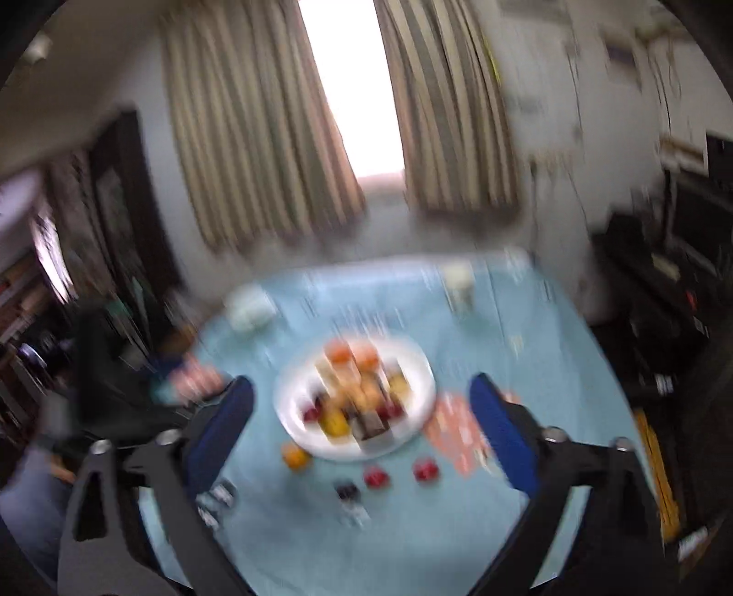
the plate at (293, 413) depth from viewpoint: 0.446 meters
point (281, 520) depth (from camera): 0.284 meters
the plate at (293, 413) → point (462, 375) length: 0.297 meters
camera range to point (462, 375): 0.450 meters
point (378, 230) depth estimate: 1.237 meters
